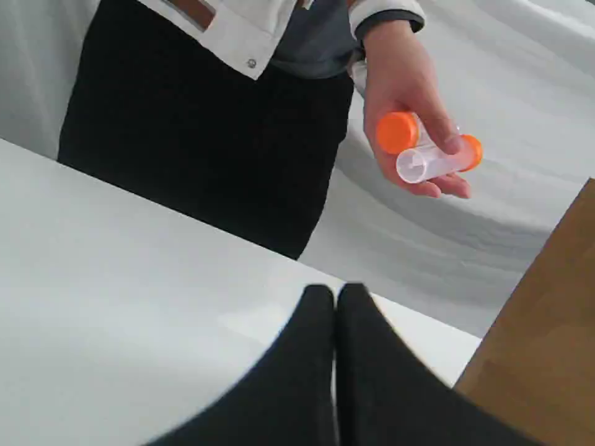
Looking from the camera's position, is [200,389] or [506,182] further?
[506,182]

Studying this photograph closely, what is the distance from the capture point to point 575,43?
991 millimetres

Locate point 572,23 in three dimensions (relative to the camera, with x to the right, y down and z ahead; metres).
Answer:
(0.499, -0.362, 0.973)

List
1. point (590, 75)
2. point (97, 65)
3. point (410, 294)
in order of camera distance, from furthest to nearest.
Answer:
point (410, 294) > point (590, 75) > point (97, 65)

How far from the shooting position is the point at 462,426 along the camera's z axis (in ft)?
0.22

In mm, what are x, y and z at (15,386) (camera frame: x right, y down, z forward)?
(-180, 104, 379)

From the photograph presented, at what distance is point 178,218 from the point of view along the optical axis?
0.69m

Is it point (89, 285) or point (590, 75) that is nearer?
point (89, 285)

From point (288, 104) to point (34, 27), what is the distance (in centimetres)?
54.1

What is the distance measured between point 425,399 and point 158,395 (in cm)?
38.2

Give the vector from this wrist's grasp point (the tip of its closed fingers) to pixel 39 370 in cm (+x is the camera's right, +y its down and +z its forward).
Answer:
(-18.3, 7.7, 27.6)

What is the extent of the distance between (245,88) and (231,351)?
0.38 m

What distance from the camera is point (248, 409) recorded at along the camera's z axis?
0.07 metres

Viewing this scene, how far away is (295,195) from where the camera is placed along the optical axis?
84.2 centimetres

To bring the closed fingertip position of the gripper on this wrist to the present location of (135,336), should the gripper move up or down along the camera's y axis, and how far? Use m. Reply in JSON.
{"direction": "down", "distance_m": 0.069}

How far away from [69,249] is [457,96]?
2.648 ft

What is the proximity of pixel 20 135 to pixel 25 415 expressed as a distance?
2.819 feet

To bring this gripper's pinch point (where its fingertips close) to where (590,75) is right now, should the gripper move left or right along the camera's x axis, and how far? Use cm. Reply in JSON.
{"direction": "right", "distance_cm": 55.1}

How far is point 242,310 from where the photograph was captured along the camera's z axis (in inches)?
22.34

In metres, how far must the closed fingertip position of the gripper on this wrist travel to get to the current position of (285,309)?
0.48

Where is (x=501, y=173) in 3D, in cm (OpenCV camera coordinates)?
(43.0, -10.5, 115.6)

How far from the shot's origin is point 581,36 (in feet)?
3.22

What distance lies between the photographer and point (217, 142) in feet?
2.50

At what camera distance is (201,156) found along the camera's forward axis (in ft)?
2.51

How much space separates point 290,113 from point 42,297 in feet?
1.39

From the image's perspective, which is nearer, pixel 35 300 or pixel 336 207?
pixel 35 300

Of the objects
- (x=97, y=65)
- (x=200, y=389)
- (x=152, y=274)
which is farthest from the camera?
(x=97, y=65)
